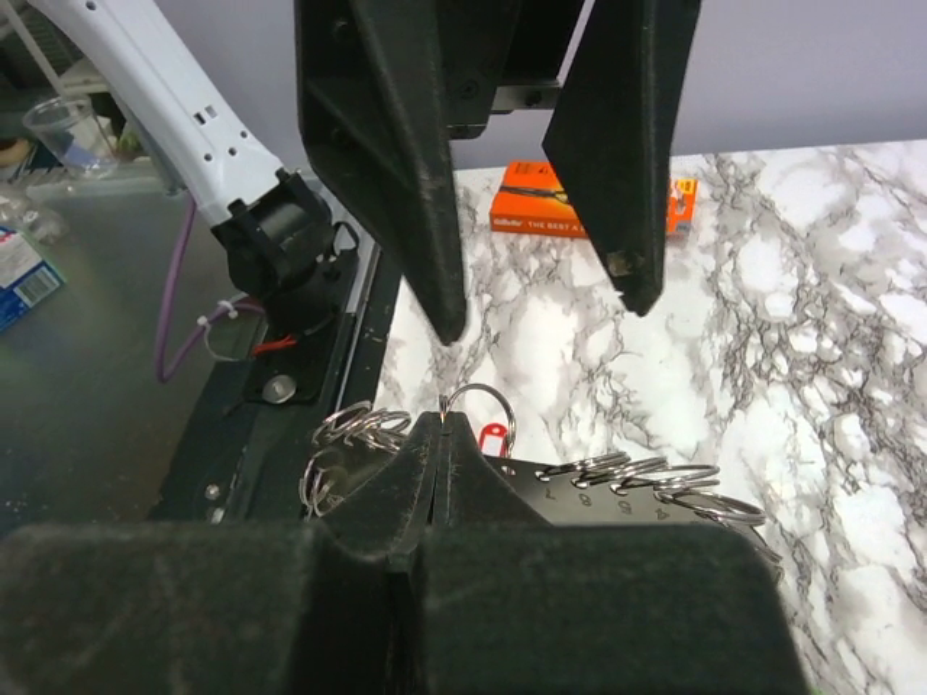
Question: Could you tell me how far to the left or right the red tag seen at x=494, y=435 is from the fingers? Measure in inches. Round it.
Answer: 1 in to the right to line up with the red tag seen at x=494, y=435.

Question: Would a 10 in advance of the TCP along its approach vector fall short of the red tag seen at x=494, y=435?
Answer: No.

